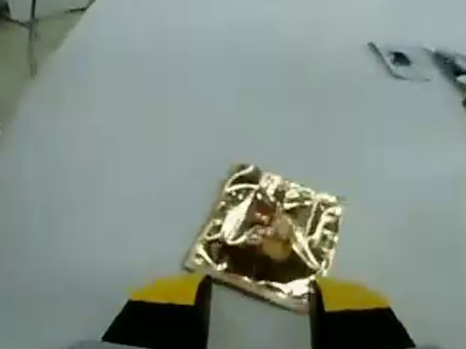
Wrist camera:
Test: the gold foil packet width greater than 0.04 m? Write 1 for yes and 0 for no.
1
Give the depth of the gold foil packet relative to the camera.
0.138 m
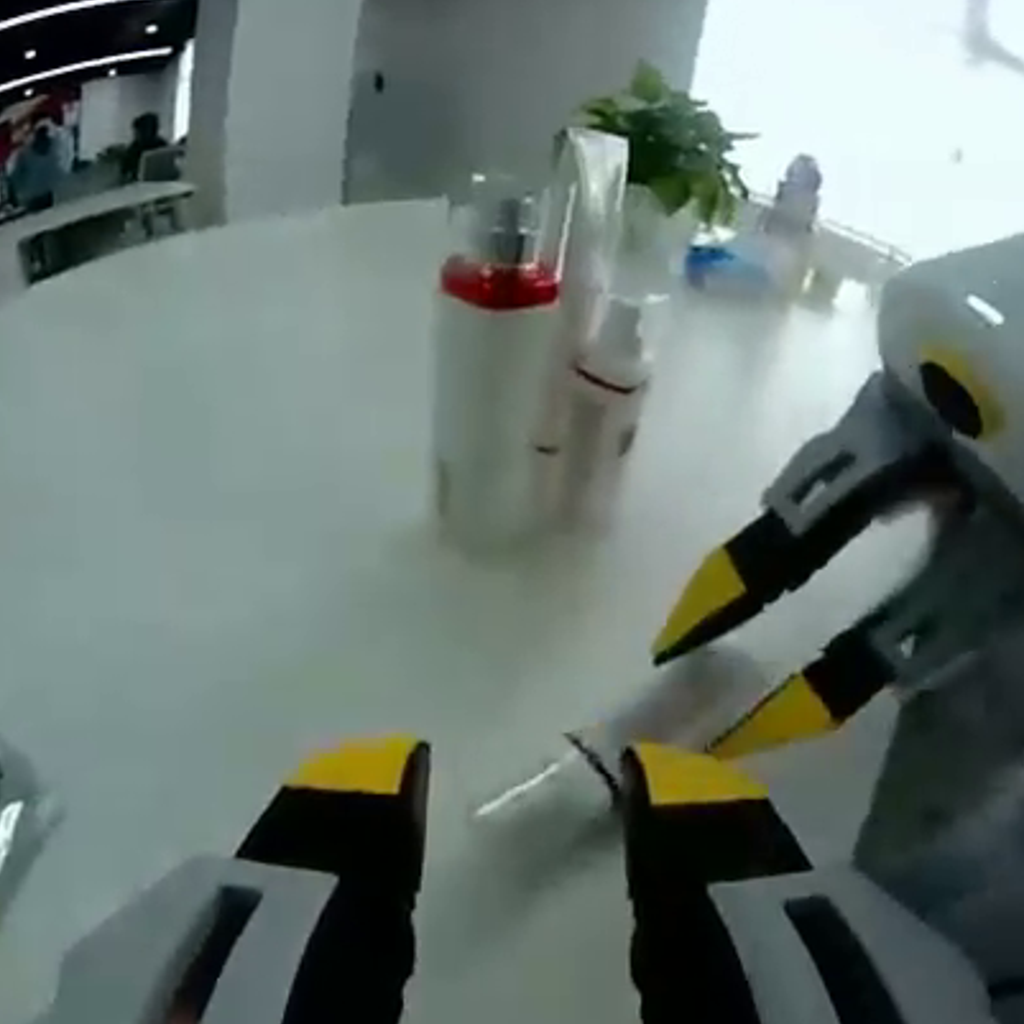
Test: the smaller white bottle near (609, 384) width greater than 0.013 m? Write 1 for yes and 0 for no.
1
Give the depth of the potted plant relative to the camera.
0.821 m
